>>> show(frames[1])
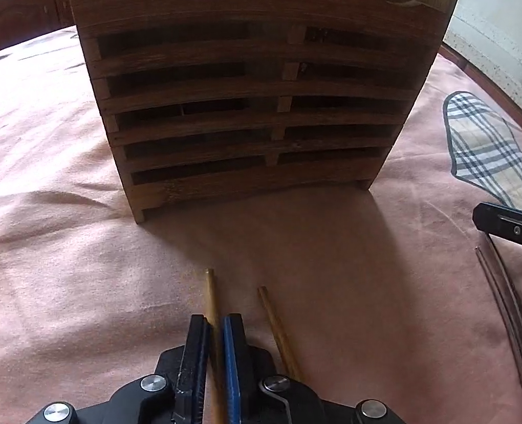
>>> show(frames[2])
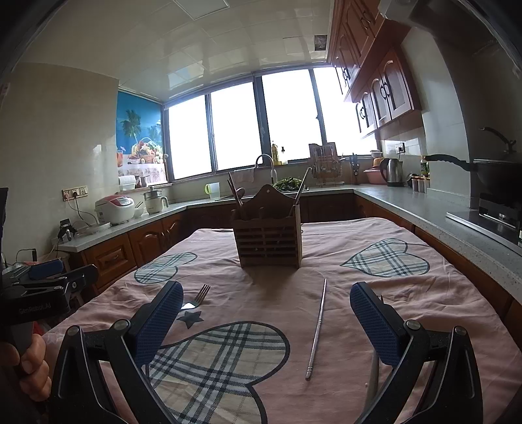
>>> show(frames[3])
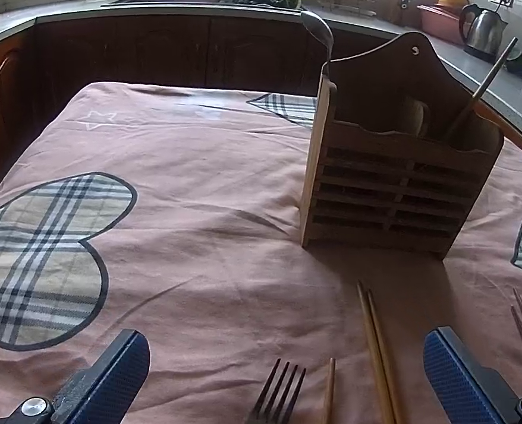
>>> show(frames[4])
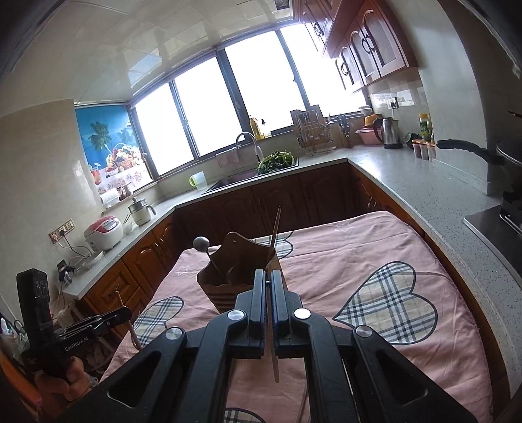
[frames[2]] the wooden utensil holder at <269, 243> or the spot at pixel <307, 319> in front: spot at pixel <307, 319>
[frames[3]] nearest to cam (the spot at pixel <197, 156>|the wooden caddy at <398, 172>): wooden caddy at <398, 172>
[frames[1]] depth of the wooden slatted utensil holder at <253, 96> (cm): 11
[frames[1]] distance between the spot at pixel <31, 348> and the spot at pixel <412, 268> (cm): 19
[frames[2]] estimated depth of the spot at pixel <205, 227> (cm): 173
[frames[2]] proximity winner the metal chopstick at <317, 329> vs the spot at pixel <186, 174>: metal chopstick at <317, 329>
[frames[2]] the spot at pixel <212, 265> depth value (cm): 48
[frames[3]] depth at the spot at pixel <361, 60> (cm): 27
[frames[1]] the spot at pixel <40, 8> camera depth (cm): 72
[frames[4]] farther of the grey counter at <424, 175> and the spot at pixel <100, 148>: spot at pixel <100, 148>
